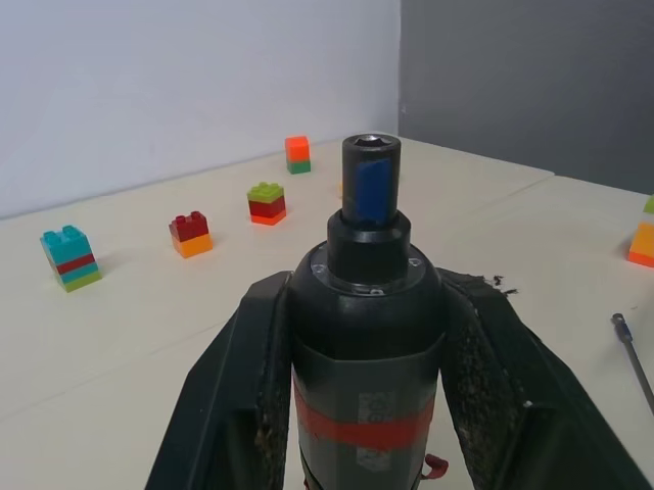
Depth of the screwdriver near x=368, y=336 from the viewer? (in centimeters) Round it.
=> 7 cm
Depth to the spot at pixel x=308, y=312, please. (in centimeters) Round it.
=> 8 cm
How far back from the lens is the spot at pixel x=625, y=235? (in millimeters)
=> 392 mm
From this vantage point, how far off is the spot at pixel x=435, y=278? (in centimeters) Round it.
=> 8 cm
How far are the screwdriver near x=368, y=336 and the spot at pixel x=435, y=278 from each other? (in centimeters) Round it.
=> 2 cm
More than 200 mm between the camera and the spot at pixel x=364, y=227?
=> no
